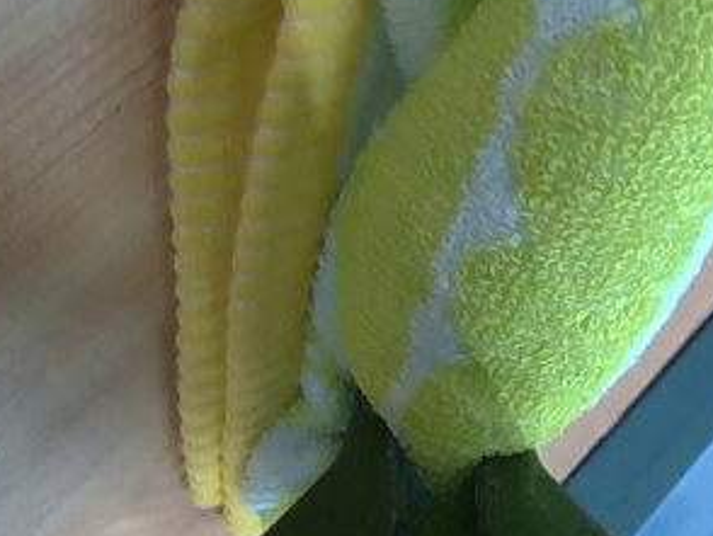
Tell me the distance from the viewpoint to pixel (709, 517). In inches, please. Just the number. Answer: 21
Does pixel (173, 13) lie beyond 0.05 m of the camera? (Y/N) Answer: Y
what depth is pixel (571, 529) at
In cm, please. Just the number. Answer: 9
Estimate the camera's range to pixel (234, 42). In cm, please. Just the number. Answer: 11
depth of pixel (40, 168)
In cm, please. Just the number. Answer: 11
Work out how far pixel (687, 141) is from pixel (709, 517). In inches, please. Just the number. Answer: 20
